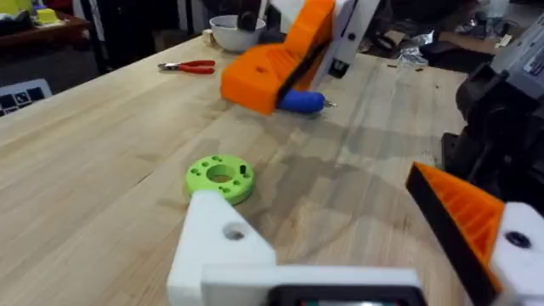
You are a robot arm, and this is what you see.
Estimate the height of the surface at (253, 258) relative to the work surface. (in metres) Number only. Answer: 0.198
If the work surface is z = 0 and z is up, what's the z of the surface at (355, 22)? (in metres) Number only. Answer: 0.215
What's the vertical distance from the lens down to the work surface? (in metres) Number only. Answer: 0.281
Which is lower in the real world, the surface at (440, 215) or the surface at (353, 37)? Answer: surface at (440, 215)
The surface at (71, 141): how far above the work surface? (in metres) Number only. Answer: 0.000
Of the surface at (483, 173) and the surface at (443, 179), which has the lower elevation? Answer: surface at (483, 173)
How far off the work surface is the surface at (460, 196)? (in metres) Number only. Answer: 0.176
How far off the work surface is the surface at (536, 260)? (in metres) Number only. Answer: 0.179
